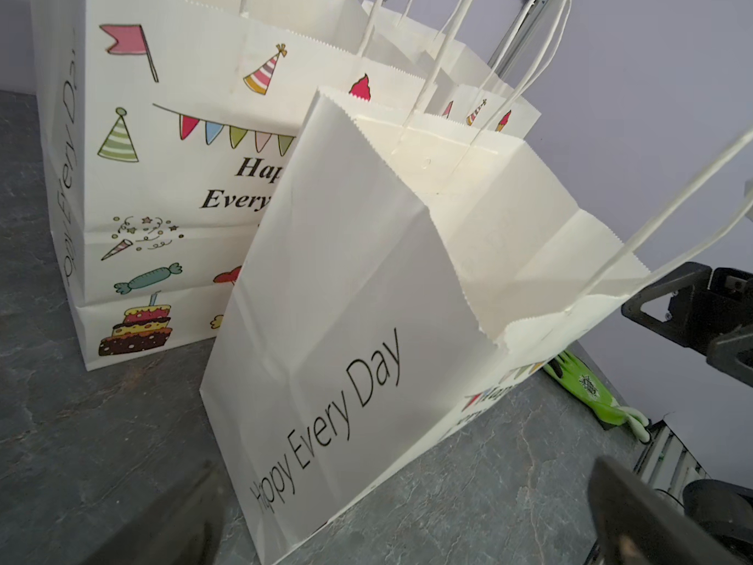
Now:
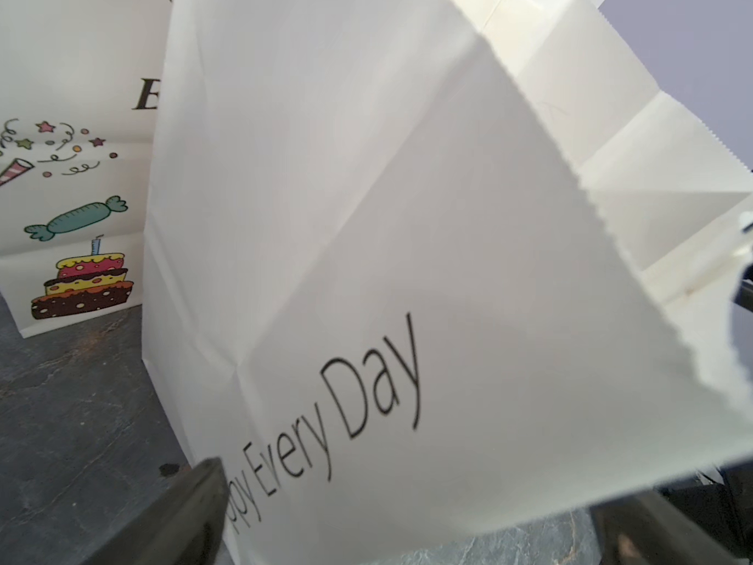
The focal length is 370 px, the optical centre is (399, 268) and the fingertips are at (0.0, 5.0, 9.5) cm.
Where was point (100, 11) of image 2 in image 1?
[192, 157]
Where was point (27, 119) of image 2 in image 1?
[138, 216]
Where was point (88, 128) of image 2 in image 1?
[170, 219]
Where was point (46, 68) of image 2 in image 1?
[157, 188]
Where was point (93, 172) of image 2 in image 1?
[166, 247]
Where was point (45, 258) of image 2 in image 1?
[120, 307]
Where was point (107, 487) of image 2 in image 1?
[142, 490]
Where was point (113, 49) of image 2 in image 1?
[194, 175]
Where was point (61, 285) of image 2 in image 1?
[123, 328]
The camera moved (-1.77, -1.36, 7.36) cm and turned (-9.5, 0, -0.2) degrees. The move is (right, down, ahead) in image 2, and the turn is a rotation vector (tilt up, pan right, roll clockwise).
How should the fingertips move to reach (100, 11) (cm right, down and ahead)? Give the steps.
Same point in image 1: (192, 157)
Lens distortion: small
With the camera's turn undone = (192, 157) rotated by (9.5, 0, 0.2) degrees = (179, 85)
Parallax in x = 179 - 100 = 79 px
Pixels from centre = 179 - 399 = -220 px
Depth = (focal length × move right - pixels from centre × move ahead) / parallax = (370 × (-1.77) - (-220) × 7.36) / 79 = (-654.9 - (-1619.2)) / 79 = 964.3 / 79 = 12.2 cm
Right of the camera ≈ -9.9 cm
Down from the camera ≈ -8.0 cm
From the fingertips = (right, down, depth) - fingertips = (-9.9, -8.0, 12.2) - (0.0, 5.0, 9.5) = (-9.9, -13.0, 2.7) cm
If I closed now, would that point be between the fingertips? no
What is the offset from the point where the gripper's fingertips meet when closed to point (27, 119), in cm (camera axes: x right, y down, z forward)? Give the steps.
Same point in image 1: (138, 216)
Lens distortion: small
With the camera's turn undone = (138, 216) rotated by (9.5, 0, 0.2) degrees = (128, 150)
Parallax in x = 128 - 27 = 101 px
Pixels from centre = 128 - 399 = -271 px
Depth = (focal length × move right - pixels from centre × move ahead) / parallax = (370 × (-1.77) - (-271) × 7.36) / 101 = (-654.9 - (-1994.56)) / 101 = 1339.66 / 101 = 13.3 cm
Right of the camera ≈ -13.5 cm
Down from the camera ≈ -5.0 cm
From the fingertips = (right, down, depth) - fingertips = (-13.5, -5.0, 13.3) - (0.0, 5.0, 9.5) = (-13.5, -10.0, 3.8) cm
If I closed now, would that point be between the fingertips? no
